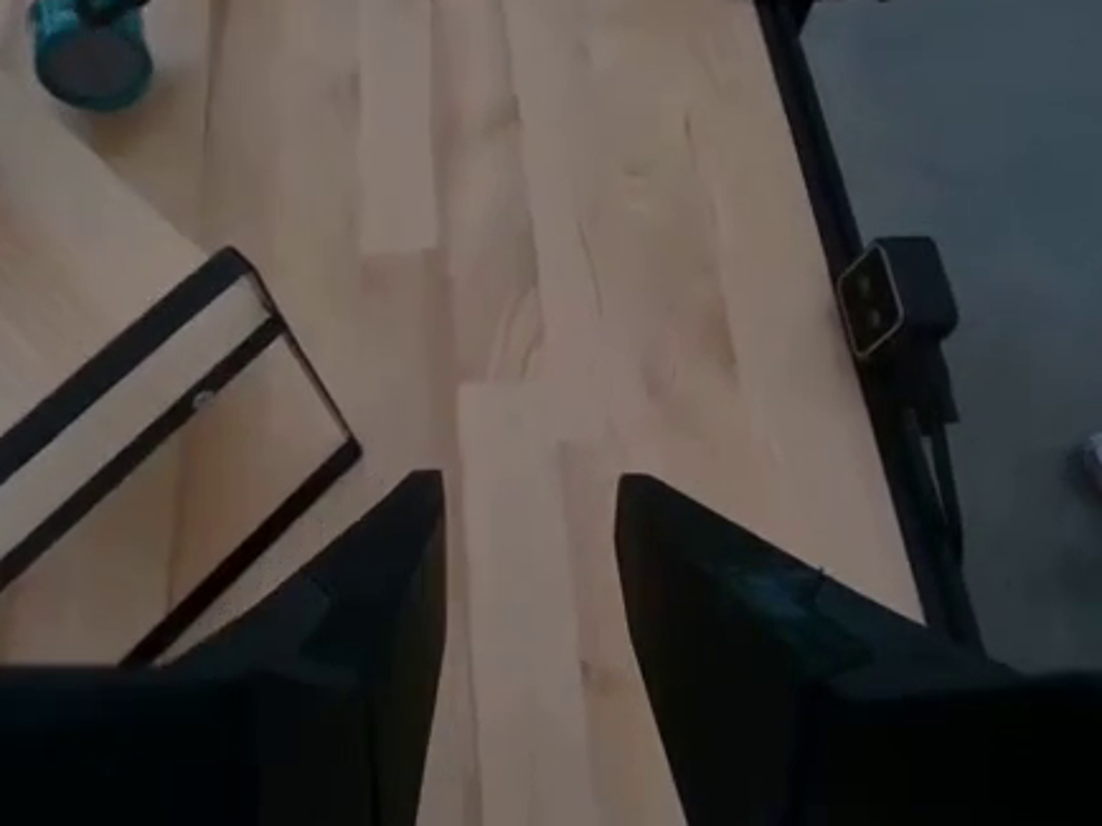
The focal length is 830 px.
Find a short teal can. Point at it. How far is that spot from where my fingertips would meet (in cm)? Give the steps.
Where the fingertips would meet: pixel (544, 521), depth ≈ 11.0 cm
Short teal can: pixel (92, 62), depth ≈ 45.1 cm
Ahead = object depth - fingertip depth = 45.1 - 11.0 = 34.1 cm
Right of the fingertips ≈ -21.7 cm
Down from the fingertips ≈ -19.3 cm
Total distance = sqrt(ahead^2 + right^2 + down^2) = sqrt(34.1^2 + (-21.7)^2 + (-19.3)^2) = 44.8 cm
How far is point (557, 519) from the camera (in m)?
0.375
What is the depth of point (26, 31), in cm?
51.1
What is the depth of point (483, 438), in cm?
39.2
